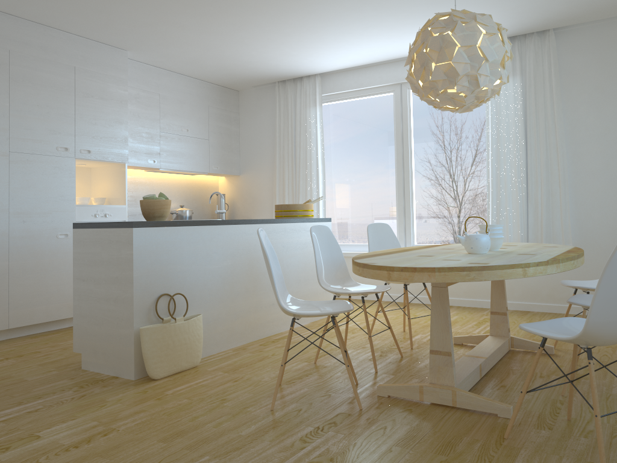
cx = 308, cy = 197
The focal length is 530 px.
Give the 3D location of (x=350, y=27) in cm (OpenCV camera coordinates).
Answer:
(39, -157, 493)

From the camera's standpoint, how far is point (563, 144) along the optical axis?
5.03 metres

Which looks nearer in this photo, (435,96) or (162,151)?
(435,96)

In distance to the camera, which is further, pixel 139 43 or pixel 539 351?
pixel 139 43

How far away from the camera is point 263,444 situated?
224cm

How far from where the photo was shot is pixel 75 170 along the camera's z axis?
16.2ft

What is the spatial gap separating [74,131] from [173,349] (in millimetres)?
2620

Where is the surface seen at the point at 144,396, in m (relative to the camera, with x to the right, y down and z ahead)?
(-0.89, 1.08, 2.89)

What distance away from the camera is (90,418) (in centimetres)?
258

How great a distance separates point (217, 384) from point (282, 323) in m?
1.45

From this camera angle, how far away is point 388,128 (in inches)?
243

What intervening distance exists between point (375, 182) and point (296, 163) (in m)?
1.03

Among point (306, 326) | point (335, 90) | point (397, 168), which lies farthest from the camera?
point (335, 90)

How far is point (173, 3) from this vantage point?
14.1 feet

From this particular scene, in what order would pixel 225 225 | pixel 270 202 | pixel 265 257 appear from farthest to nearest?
pixel 270 202 > pixel 225 225 > pixel 265 257

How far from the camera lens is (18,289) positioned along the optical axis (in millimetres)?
4424

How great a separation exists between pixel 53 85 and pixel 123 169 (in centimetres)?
105

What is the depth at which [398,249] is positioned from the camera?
3.58m

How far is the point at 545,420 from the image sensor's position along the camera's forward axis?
2.44 m

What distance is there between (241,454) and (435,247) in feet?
6.76

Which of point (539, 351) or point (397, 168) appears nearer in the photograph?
point (539, 351)

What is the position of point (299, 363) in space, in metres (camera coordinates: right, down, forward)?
(-0.06, 1.08, 3.50)

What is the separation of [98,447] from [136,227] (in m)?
1.33
